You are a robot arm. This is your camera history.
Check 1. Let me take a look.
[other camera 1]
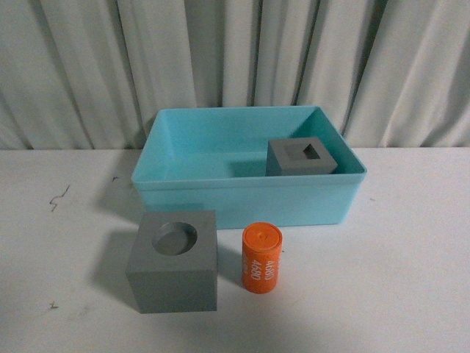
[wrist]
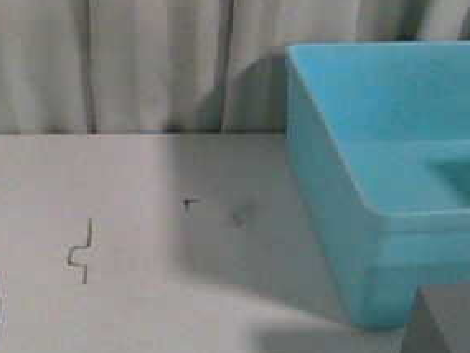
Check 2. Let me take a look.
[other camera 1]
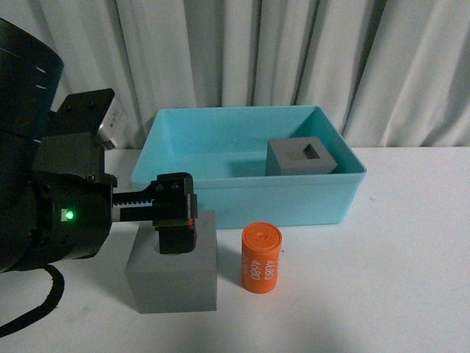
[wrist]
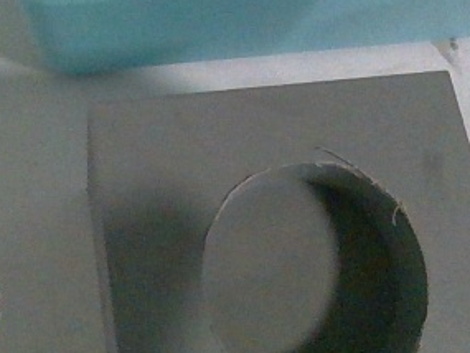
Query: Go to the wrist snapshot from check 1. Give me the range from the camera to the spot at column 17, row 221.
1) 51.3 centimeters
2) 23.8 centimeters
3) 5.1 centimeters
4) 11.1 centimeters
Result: 1)
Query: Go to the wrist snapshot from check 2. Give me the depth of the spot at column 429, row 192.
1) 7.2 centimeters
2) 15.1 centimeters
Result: 2)
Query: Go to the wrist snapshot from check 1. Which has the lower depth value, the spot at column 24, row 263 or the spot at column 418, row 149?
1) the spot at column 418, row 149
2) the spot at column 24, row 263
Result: 2)
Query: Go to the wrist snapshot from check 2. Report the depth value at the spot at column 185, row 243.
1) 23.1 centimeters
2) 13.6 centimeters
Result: 2)
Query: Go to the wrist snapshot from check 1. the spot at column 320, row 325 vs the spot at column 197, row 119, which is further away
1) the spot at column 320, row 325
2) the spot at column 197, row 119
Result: 2)
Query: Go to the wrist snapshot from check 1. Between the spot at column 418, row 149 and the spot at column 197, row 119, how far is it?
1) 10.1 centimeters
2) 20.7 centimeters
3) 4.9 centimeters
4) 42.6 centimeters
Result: 2)
